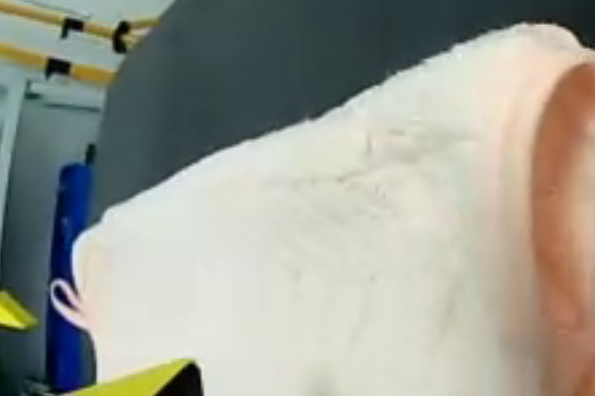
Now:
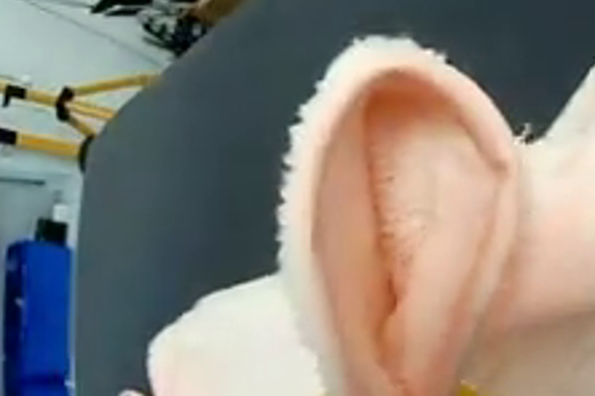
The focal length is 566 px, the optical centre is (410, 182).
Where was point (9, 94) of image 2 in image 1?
[67, 27]
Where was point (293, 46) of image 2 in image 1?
[214, 17]
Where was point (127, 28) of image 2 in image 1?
out of view
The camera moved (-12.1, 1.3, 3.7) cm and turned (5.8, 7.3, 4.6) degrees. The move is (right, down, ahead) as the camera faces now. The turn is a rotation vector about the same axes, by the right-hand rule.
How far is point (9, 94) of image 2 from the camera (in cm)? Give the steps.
Match in image 1: (67, 27)
Lens distortion: too large to triangulate
Depth by eye ≈ 166.4 cm
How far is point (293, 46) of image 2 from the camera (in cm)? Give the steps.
Match in image 1: (214, 17)
Lens distortion: too large to triangulate
Depth by eye ≈ 31.5 cm
